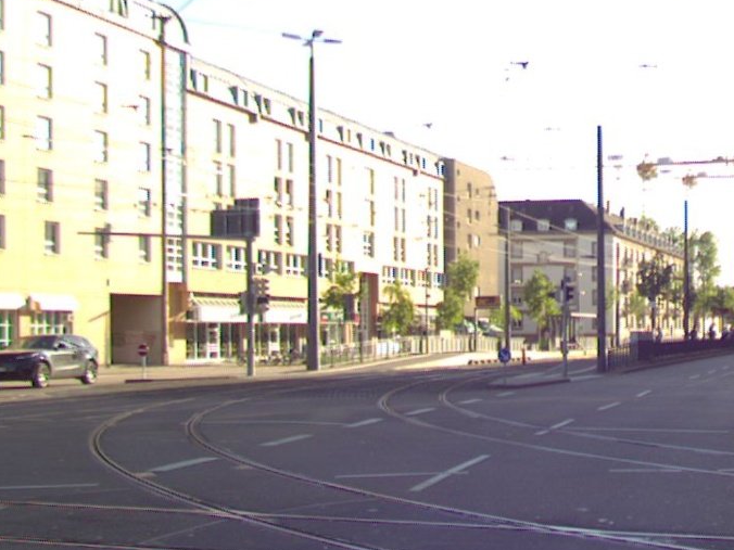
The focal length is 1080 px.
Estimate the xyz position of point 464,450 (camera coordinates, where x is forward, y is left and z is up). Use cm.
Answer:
(1492, -136, -236)

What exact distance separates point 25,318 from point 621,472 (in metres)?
54.4

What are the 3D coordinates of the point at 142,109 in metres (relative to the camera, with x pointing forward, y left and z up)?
(71.60, 13.44, 9.97)

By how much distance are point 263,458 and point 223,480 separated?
268cm

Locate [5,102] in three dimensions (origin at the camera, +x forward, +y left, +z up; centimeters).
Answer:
(6172, 1836, 871)

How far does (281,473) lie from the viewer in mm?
12823

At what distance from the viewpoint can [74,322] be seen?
214 ft

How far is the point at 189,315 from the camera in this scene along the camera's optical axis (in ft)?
250

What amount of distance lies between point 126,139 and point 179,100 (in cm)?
623

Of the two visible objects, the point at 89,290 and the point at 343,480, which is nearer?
the point at 343,480

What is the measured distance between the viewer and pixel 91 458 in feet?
51.4

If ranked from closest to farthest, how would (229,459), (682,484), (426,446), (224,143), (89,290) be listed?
1. (682,484)
2. (229,459)
3. (426,446)
4. (89,290)
5. (224,143)

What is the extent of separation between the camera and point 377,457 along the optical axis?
46.4 feet

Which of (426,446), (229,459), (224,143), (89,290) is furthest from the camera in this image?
(224,143)

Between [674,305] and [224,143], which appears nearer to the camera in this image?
[674,305]

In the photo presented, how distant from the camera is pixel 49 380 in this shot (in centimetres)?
3677

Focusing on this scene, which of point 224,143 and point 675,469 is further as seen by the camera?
point 224,143

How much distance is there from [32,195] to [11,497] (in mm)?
54268

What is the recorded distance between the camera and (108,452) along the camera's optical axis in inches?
645

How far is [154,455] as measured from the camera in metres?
15.6

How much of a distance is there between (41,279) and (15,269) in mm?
1899

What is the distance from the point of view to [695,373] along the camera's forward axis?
68581 millimetres

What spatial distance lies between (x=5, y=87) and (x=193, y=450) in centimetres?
4922
